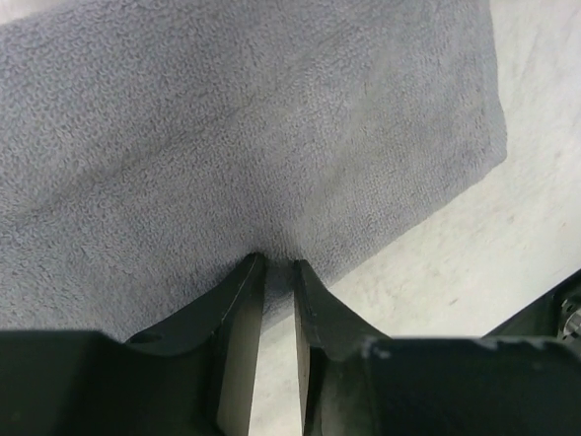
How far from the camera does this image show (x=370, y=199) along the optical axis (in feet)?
0.553

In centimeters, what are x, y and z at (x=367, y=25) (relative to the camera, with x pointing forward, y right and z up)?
(13.3, 2.6, 6.6)

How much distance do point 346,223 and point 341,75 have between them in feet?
0.202

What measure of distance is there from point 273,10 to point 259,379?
161mm

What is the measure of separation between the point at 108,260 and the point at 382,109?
114 mm

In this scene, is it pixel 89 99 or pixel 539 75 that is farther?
pixel 539 75

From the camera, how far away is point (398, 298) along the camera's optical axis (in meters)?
0.209

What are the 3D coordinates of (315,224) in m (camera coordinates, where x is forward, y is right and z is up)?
(0.161, 0.010, -0.003)

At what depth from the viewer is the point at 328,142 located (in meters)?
0.146

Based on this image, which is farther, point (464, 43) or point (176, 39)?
point (464, 43)

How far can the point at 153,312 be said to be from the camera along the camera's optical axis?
0.479 feet

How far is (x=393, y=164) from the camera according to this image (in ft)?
0.541

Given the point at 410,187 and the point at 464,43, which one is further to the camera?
the point at 410,187

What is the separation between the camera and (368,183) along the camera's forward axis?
16.4 centimetres

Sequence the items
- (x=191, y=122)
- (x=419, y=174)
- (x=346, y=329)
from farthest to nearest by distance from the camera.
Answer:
(x=419, y=174) > (x=191, y=122) > (x=346, y=329)

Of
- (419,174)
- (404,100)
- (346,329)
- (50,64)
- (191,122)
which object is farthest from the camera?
(419,174)

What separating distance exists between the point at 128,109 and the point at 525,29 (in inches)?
6.41

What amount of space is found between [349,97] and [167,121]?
0.066 m

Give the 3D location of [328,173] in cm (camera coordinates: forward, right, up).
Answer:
(15.2, 1.5, 1.8)

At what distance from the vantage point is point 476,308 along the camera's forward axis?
248 millimetres

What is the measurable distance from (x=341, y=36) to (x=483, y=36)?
6.7cm

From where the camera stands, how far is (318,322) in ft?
0.276

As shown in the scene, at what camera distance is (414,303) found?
21.7 centimetres
